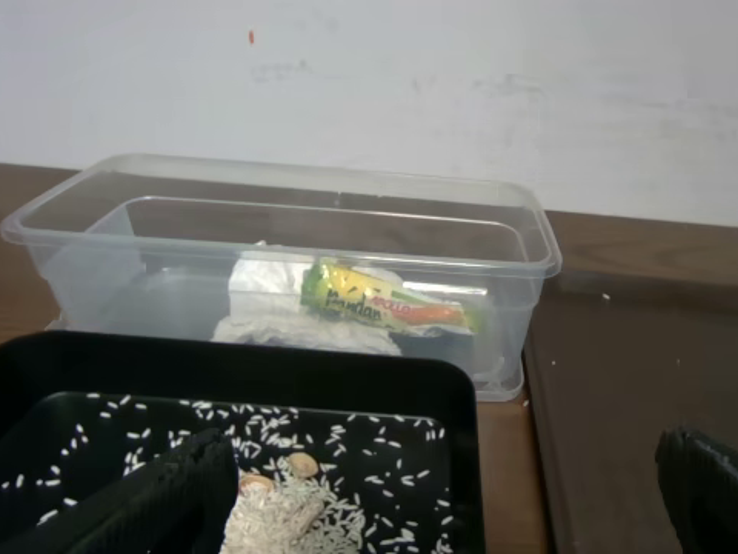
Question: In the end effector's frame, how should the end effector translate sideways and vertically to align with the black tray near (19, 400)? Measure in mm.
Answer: 243 millimetres left, 115 millimetres down

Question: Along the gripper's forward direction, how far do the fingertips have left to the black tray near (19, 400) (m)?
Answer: around 0.151 metres

